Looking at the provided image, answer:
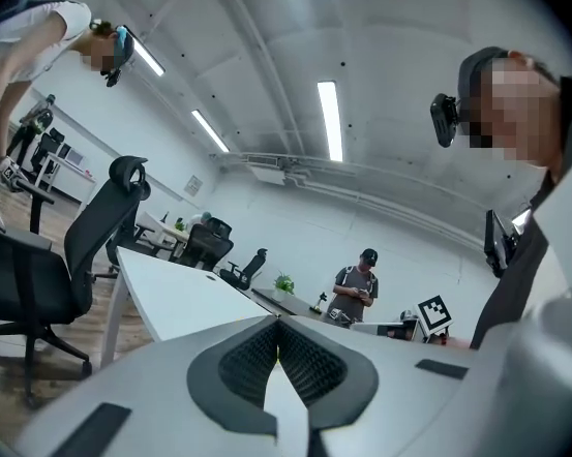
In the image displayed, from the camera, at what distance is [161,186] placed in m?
3.472

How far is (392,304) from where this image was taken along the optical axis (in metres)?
2.376

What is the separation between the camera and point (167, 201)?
3.696 m

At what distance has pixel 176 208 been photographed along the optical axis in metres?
3.990

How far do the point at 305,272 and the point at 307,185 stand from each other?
71.88 inches

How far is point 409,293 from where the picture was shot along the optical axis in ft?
7.729

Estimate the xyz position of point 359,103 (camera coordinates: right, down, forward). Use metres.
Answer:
(1.203, -2.023, 2.080)

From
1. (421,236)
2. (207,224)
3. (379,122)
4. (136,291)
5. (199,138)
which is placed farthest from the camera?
(199,138)

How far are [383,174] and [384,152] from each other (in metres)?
0.435

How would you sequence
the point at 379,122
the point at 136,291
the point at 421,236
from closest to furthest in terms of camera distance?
1. the point at 136,291
2. the point at 379,122
3. the point at 421,236

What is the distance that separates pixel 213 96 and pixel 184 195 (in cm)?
280.2

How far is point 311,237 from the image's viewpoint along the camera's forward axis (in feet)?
10.875

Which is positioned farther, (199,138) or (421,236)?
(199,138)

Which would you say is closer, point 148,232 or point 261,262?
point 148,232

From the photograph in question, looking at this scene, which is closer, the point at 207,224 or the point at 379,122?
the point at 207,224

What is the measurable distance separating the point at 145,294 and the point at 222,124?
4195 millimetres

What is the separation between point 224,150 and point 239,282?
300.8 centimetres

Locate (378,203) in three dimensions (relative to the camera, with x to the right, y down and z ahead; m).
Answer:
(1.675, -0.473, 2.657)

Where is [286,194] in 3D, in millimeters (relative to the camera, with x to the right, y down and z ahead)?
(4, -855, 3949)

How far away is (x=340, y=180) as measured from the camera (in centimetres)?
342.7

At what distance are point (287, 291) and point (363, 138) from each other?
9.847ft

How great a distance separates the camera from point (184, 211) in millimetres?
4246

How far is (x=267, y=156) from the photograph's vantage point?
348.2 cm
